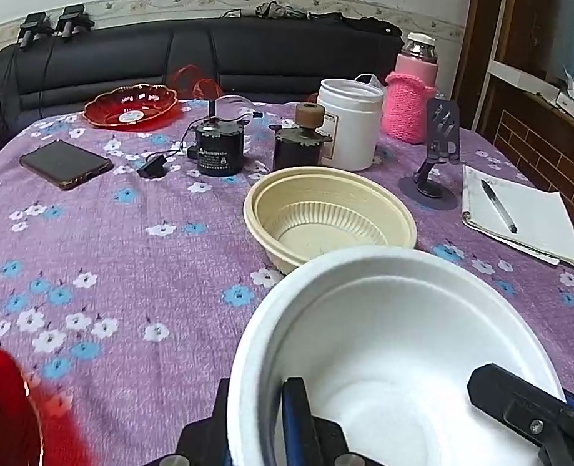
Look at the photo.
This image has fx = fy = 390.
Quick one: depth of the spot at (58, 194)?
I'd say 40.2 centimetres.

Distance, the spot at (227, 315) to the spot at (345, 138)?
About 28.8 centimetres apart.

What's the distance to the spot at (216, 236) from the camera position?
It's roughly 35.0 centimetres from the lens.

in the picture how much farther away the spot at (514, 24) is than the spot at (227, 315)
Close to 86.0 centimetres.

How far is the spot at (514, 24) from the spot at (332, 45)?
Straight line: 75.3 centimetres.

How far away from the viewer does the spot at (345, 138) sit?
Looks like 47.1 centimetres.

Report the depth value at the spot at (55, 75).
Maybe 121.8 centimetres.

